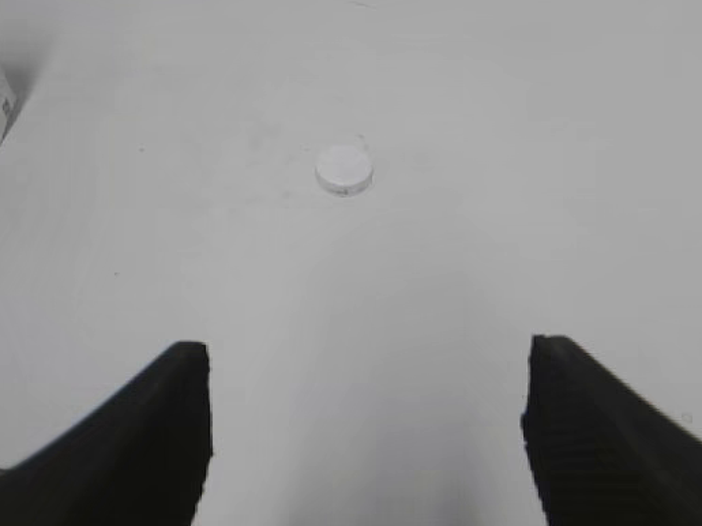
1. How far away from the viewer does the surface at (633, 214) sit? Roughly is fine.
0.45 m from the camera.
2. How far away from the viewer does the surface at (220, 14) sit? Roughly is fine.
0.55 m from the camera.
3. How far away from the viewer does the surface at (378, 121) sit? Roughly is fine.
0.49 m from the camera.
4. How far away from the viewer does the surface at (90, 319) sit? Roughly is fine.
0.39 m from the camera.
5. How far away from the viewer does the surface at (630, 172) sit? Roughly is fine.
0.48 m from the camera.
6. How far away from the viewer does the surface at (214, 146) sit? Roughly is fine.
0.47 m from the camera.
